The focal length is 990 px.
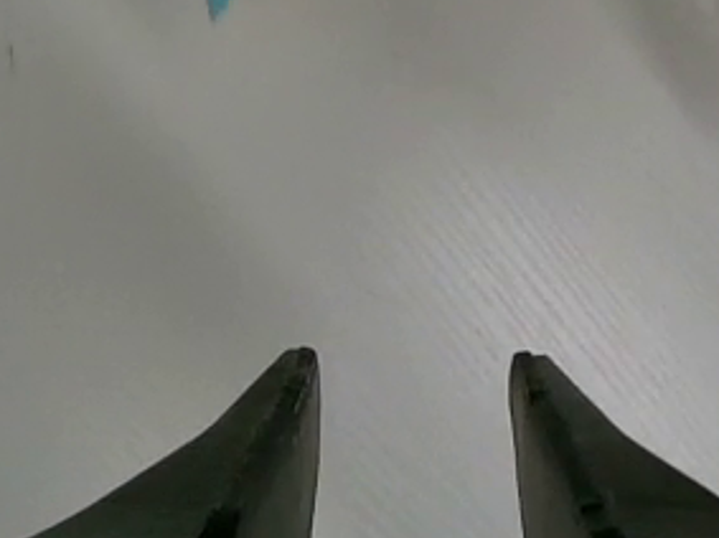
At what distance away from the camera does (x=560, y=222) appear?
32.3 cm

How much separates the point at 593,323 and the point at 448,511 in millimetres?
78

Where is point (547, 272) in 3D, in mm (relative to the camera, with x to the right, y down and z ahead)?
(62, 1, 324)

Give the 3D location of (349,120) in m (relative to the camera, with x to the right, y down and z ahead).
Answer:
(-0.003, -0.048, 0.319)

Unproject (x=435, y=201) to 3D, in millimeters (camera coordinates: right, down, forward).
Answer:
(25, -22, 321)

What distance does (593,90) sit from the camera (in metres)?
0.322

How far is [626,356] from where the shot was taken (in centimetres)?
32.6

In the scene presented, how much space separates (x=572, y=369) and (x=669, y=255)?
0.165 feet

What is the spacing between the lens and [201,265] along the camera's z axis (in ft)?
1.047

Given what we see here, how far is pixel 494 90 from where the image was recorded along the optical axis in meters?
0.321

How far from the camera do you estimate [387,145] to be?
32.0 cm

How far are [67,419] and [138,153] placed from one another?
87 millimetres

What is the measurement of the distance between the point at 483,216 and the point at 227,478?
23.5cm

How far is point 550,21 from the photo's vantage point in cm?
32.0

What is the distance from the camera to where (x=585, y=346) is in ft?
1.067

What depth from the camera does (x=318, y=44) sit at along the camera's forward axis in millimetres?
318

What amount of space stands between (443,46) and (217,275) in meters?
0.103
